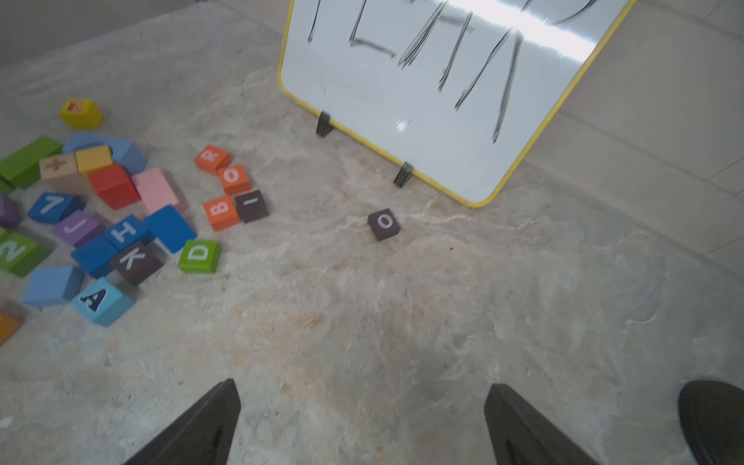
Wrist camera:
[request] To approach the blue block near (102, 302) from its side facing toward the gripper, should you come in from the left or right, in the camera's view?
[reply] Right
[request] If the image were rotated a full 360 degrees, which side would the green block near (200, 255) be on, right or left?
[reply] Left
